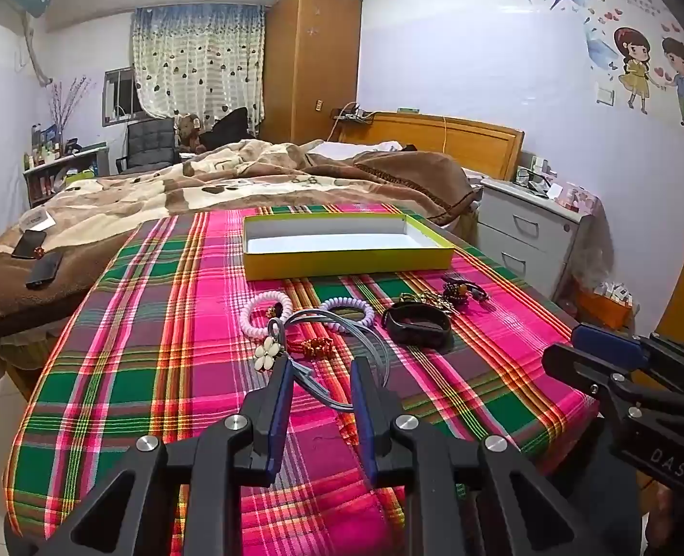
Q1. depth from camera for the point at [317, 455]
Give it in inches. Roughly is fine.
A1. approximately 6 in

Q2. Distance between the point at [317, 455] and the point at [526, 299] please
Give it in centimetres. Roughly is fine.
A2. approximately 35 cm

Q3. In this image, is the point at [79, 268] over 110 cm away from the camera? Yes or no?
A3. no

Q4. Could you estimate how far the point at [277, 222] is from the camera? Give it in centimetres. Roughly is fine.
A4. approximately 46 cm

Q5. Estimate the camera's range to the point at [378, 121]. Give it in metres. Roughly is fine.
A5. approximately 1.89 m

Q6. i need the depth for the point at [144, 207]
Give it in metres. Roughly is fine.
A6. approximately 0.74 m

